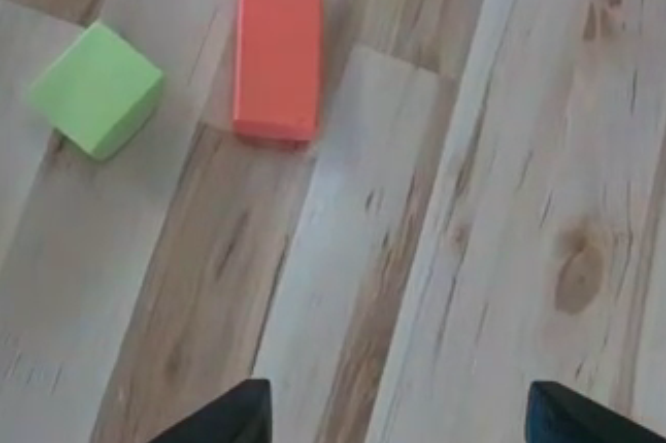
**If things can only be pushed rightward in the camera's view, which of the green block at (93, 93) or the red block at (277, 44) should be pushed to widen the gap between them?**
the red block

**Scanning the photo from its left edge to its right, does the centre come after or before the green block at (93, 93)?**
after

